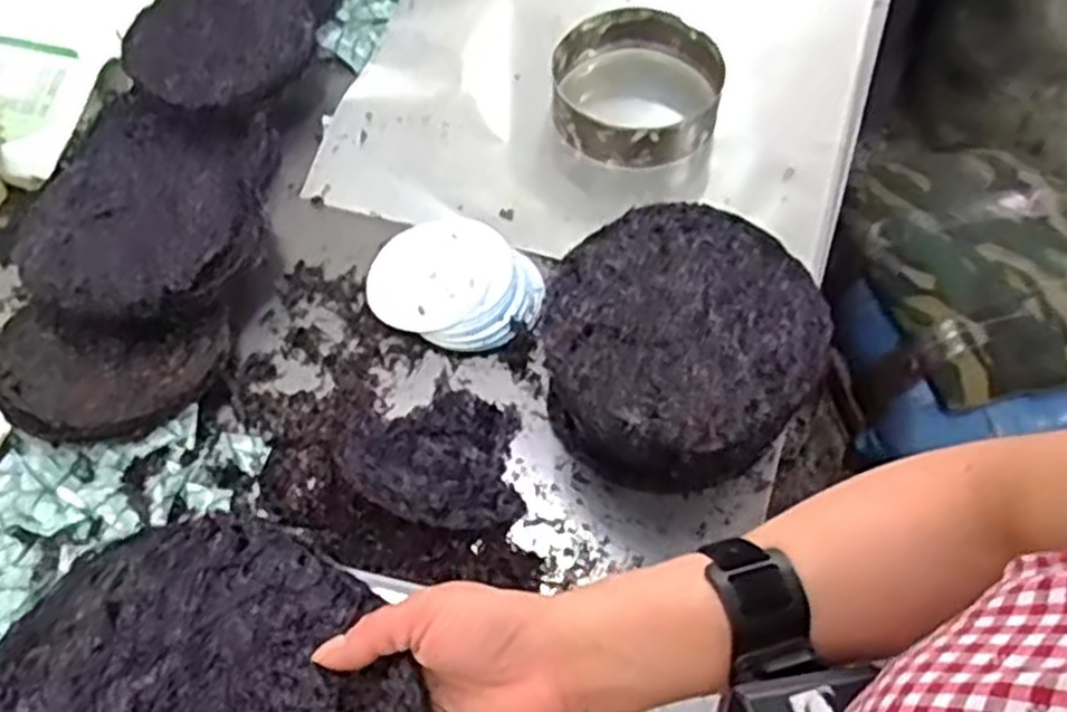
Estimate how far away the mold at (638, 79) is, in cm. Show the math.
Opposite edges: (552, 85), (724, 85)
Real size ≈ 18.7 cm
Size in the image = 724 − 552 = 172 px
Focal length ≈ 890 px
Distance from the camera = focal length × real size ÷ size in the image = 890 × 18.7 ÷ 172 = 96.8 cm
